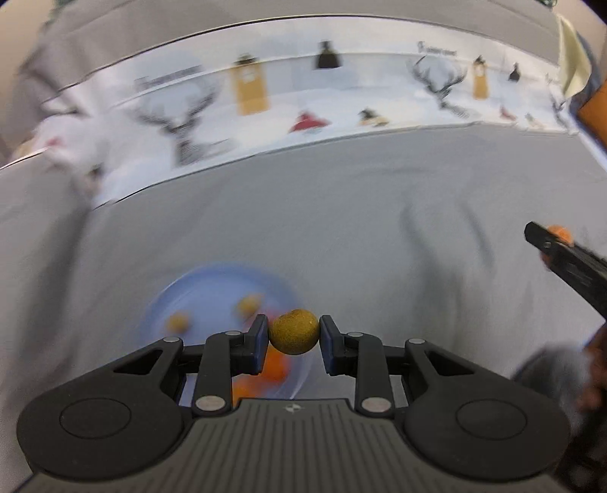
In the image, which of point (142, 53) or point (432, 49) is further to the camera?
point (432, 49)

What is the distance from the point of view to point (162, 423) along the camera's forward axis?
49mm

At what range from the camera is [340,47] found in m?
0.465

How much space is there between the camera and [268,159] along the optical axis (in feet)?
1.566

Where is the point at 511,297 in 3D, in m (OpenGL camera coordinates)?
(0.298, -0.061, -0.301)

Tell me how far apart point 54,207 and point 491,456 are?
0.493 m

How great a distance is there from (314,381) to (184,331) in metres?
0.159

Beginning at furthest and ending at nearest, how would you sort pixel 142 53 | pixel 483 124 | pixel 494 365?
1. pixel 483 124
2. pixel 142 53
3. pixel 494 365

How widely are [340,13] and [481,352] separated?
2.095 feet

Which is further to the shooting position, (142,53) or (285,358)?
(142,53)

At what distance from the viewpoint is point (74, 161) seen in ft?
1.176

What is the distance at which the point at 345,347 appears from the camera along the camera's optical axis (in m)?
0.106

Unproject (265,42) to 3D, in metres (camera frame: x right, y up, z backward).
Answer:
(-0.058, 0.411, -0.434)

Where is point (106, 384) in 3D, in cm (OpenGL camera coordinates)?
(-5.1, -3.5, -5.8)

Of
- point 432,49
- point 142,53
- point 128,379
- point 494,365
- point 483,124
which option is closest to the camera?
point 128,379

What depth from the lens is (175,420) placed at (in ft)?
0.167

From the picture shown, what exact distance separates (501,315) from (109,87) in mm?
765

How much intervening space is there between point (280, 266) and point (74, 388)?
1.009 ft

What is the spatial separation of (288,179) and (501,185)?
0.403 metres

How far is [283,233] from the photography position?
1.264 feet

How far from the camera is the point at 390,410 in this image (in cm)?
5.7

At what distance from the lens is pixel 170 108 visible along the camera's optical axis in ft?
1.553

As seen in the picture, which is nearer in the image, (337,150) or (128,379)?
(128,379)
